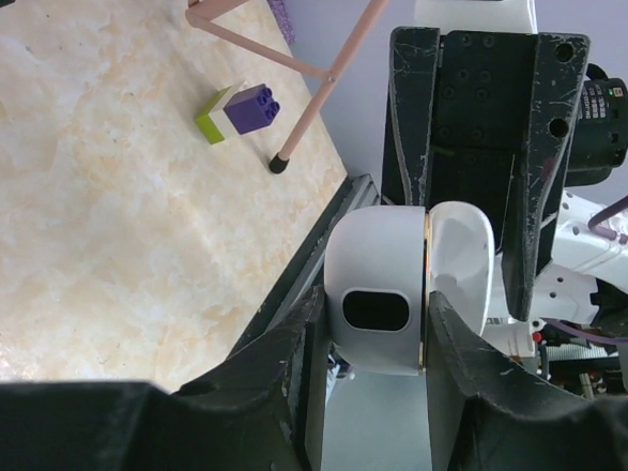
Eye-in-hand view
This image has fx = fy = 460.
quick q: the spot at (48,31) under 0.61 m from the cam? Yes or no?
yes
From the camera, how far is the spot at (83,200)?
It's about 0.385 m away.
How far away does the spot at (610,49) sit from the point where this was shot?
The camera is 0.586 m from the spot at (610,49).
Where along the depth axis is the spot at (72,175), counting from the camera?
0.380 m or so.
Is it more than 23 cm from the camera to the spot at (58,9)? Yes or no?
yes
